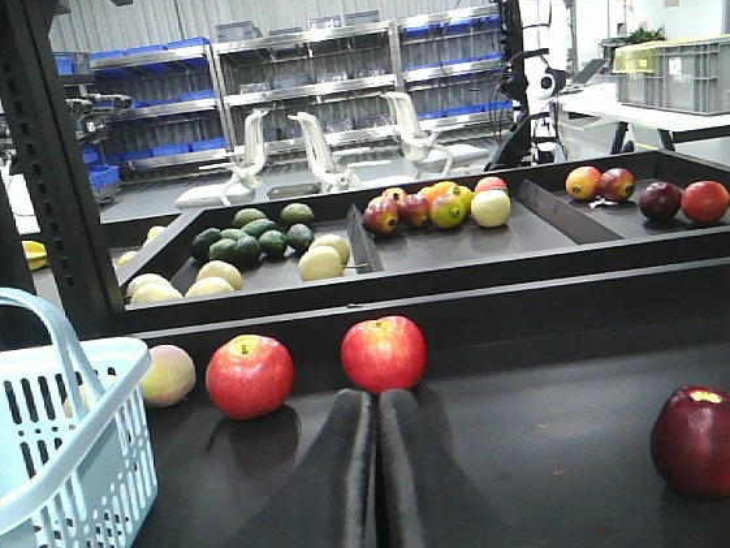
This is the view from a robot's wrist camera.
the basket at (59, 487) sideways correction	Left by 194 mm.
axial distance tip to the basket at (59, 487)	233 mm.
